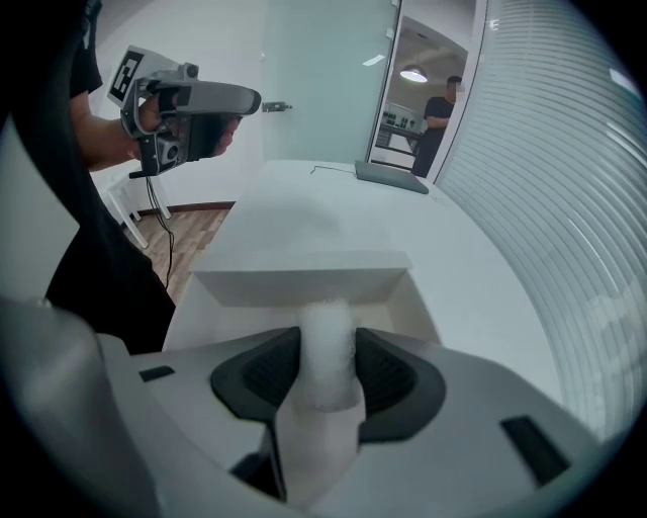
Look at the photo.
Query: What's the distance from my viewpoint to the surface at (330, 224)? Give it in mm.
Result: 231 mm.
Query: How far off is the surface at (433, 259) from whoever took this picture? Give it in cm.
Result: 20.3 cm.
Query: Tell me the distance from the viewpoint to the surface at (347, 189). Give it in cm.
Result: 32.7 cm.
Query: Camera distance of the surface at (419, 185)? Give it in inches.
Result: 15.9 in.
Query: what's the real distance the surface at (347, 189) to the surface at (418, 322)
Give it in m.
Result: 0.301 m.
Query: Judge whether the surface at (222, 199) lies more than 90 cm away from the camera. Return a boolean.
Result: True
